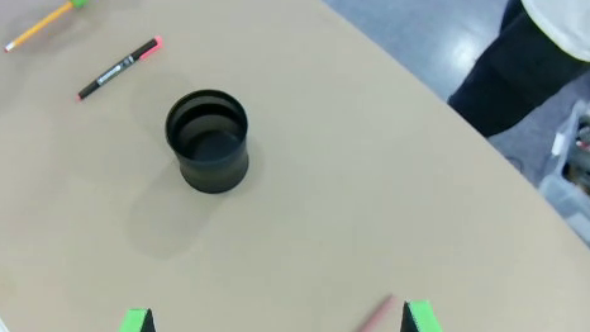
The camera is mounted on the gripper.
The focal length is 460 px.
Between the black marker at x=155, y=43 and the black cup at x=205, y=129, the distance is one hundred sixty-four millimetres.
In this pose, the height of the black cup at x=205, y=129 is ninety-four millimetres.
